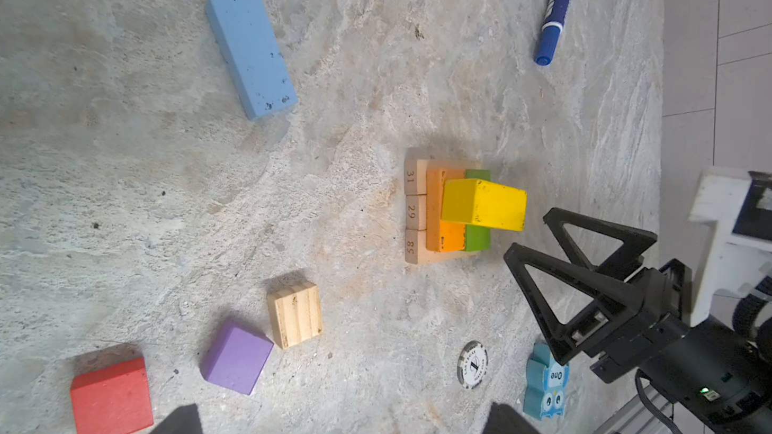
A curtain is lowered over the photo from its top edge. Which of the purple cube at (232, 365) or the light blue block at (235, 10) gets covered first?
The light blue block
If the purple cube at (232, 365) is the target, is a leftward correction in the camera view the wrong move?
No
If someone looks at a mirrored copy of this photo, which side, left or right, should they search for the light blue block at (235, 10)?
Right
